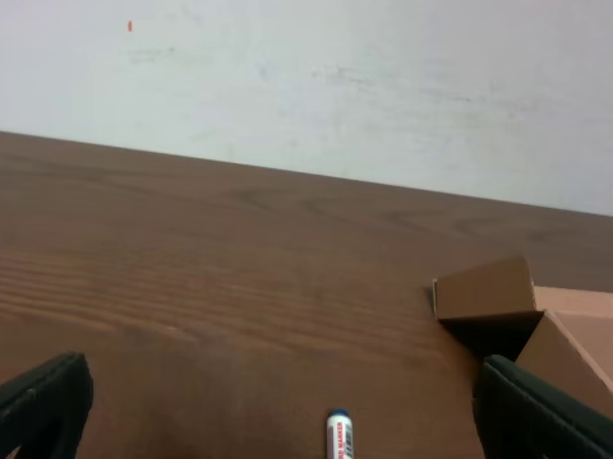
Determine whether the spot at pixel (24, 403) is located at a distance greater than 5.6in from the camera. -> no
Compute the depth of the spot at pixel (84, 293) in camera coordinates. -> about 13.2in
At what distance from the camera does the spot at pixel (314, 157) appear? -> about 24.2in
